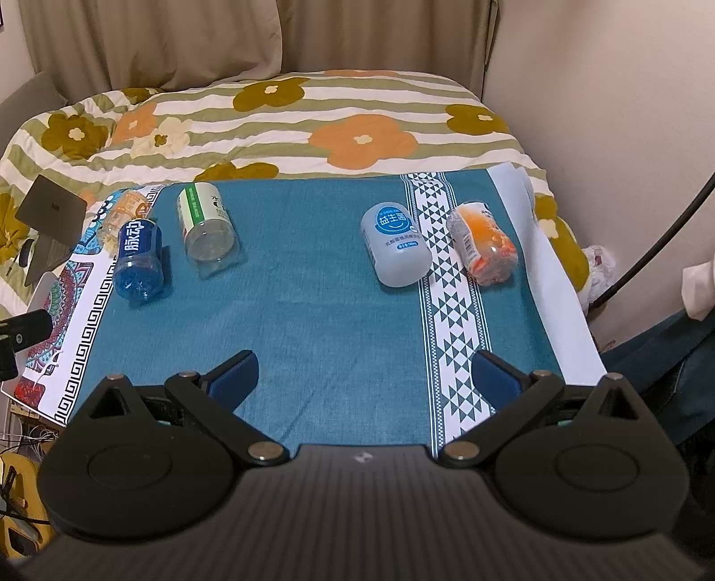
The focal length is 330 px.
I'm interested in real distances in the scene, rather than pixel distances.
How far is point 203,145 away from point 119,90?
2.800 feet

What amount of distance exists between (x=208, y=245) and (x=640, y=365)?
1.779ft

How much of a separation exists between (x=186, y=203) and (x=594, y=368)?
474 mm

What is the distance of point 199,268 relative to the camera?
14.66 inches

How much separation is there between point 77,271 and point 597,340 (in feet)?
3.871

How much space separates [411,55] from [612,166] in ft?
3.360

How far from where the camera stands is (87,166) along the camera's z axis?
32.92 inches

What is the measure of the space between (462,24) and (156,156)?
1329 millimetres

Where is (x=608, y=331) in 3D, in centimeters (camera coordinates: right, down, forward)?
(66.9, 14.8, 71.5)

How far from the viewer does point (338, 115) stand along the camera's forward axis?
930mm

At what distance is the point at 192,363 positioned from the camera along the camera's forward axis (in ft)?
0.992

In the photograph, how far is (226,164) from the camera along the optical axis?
0.809 meters

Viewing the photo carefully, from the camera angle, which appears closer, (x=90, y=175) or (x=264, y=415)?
(x=264, y=415)

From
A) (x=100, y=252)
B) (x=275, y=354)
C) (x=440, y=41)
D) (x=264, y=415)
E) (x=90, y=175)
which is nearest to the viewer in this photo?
(x=264, y=415)

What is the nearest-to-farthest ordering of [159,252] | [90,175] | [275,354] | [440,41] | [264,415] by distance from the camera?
1. [264,415]
2. [275,354]
3. [159,252]
4. [90,175]
5. [440,41]

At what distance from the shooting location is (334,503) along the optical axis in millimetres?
44

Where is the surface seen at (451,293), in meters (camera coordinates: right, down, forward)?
(0.098, 0.018, 0.359)

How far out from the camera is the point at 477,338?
32.6 centimetres

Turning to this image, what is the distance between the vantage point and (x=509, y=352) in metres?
0.313

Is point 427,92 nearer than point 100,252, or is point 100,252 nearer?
point 100,252

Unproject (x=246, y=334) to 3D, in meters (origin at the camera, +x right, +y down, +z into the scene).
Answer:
(-0.118, 0.059, 0.325)

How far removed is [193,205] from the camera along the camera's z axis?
1.147ft

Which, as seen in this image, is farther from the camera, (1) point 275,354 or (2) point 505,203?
(2) point 505,203
